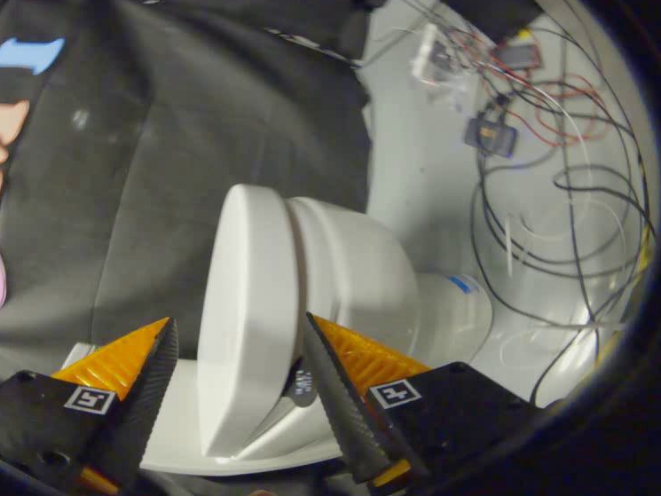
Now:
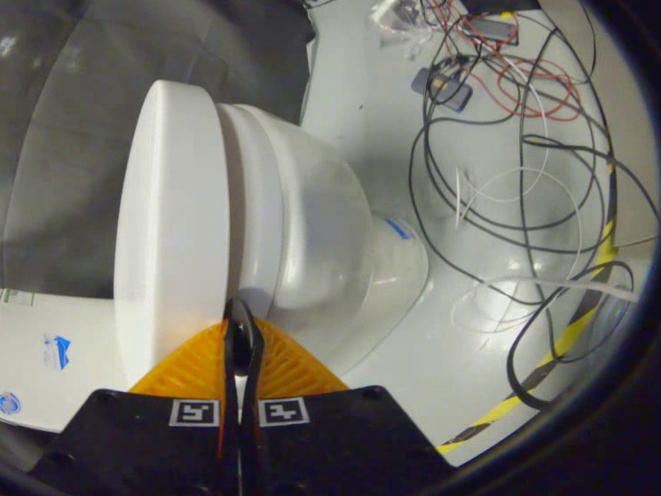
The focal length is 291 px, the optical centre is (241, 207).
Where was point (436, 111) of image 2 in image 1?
[489, 161]
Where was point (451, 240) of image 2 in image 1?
[510, 286]
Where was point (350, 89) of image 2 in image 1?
[409, 151]
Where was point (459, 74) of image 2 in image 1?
[503, 118]
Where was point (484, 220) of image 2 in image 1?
[541, 261]
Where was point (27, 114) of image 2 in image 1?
[114, 196]
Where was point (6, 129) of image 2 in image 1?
[94, 209]
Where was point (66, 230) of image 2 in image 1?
[155, 301]
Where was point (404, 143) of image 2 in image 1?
[464, 199]
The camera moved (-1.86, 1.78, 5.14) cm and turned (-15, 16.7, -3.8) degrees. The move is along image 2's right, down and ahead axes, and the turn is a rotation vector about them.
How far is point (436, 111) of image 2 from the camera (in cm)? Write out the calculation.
Same point in image 1: (489, 161)
Lens distortion: too large to triangulate
Depth by eye ≈ 42.3 cm
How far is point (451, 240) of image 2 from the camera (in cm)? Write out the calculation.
Same point in image 1: (510, 286)
Lens distortion: too large to triangulate
Depth by eye ≈ 37.3 cm
